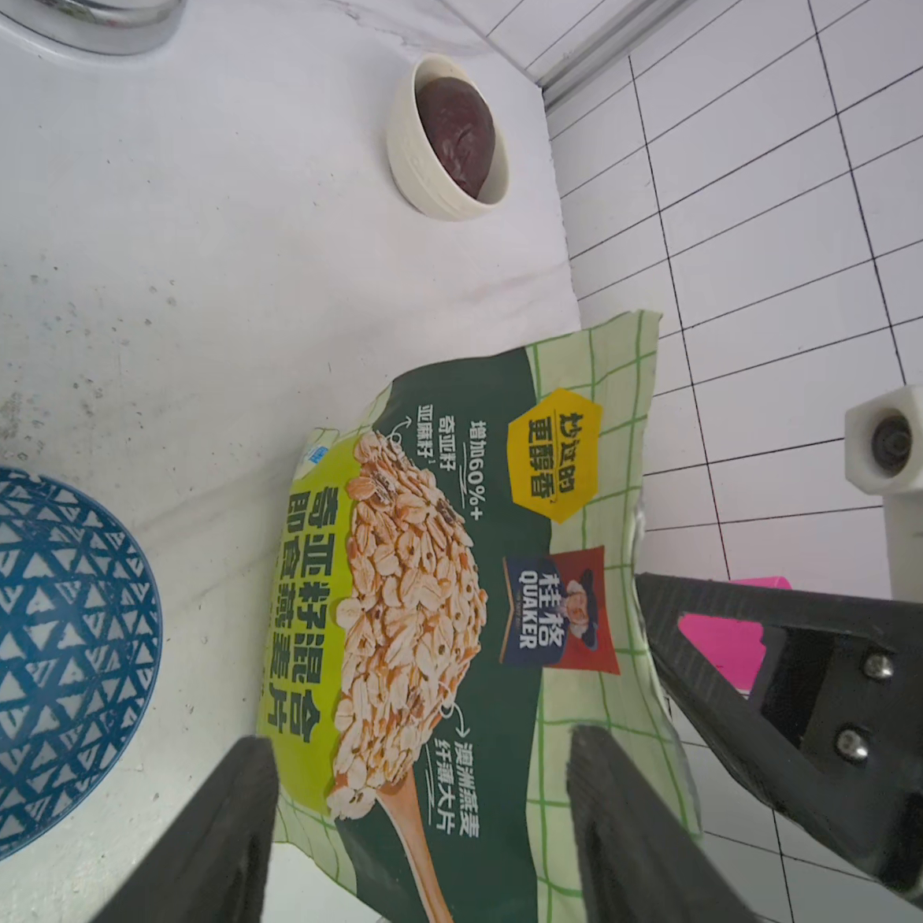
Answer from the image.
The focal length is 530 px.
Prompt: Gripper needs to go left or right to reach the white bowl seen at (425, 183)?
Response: Right

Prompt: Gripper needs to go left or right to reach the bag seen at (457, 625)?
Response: Right

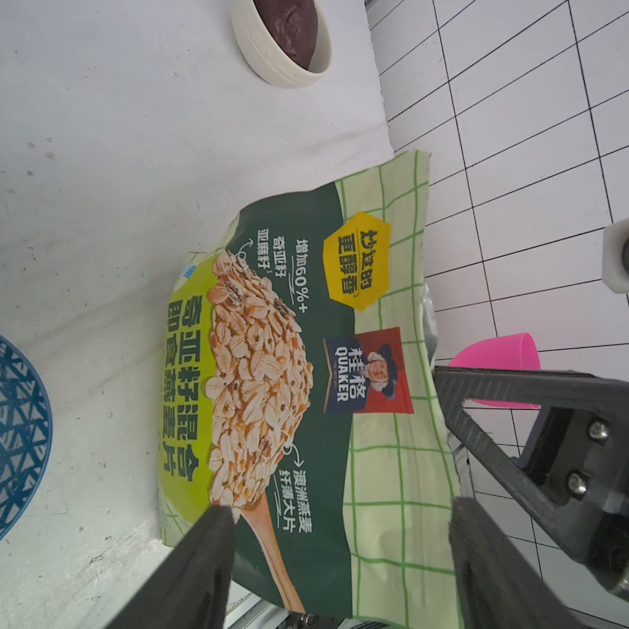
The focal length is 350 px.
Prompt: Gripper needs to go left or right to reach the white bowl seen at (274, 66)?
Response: Left

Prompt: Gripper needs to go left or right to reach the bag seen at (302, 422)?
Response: Left

